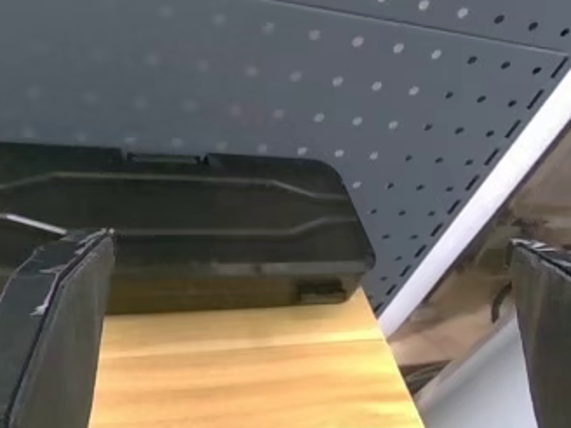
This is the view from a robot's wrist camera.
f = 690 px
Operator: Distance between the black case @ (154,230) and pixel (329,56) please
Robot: distance from the black case @ (154,230) to pixel (329,56) is roughly 119 millimeters
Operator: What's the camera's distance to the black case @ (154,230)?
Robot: The black case @ (154,230) is at a depth of 307 millimeters.
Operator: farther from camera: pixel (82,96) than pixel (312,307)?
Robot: no
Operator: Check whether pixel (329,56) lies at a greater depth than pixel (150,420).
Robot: yes
